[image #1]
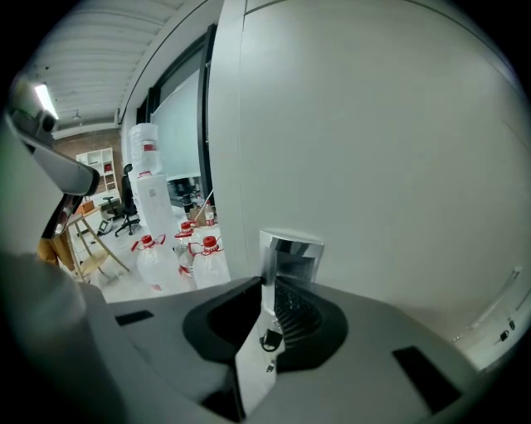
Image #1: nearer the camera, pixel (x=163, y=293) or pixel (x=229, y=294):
Pixel (x=229, y=294).
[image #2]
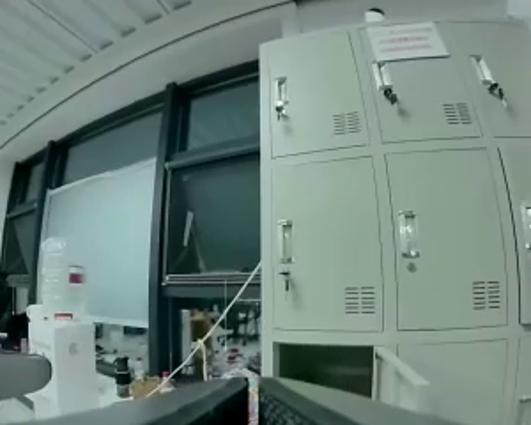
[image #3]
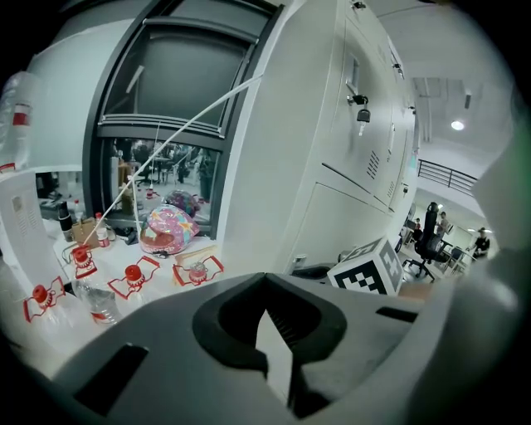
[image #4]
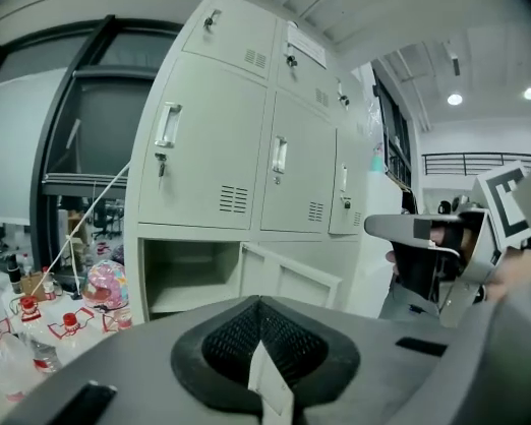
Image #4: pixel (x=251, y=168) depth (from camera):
15.1 inches.
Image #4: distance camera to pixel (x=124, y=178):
28.4 inches.
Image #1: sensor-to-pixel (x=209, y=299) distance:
2.4 inches.
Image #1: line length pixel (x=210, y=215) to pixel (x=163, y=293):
25.9 inches.
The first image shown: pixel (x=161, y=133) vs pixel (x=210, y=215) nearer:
Pixel (x=210, y=215).
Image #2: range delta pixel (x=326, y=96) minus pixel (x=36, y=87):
-51.8 inches.
